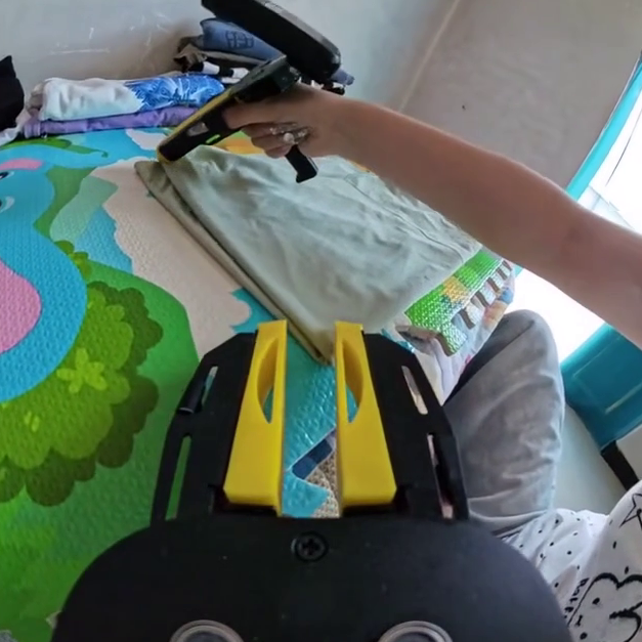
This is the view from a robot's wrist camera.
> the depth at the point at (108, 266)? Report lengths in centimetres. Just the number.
23.9
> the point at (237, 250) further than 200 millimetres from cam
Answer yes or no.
Yes
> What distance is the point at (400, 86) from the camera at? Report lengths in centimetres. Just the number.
181.3
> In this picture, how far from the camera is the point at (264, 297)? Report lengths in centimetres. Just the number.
27.9
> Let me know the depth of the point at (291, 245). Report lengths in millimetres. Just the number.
352
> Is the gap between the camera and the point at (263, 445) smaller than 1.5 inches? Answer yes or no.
No
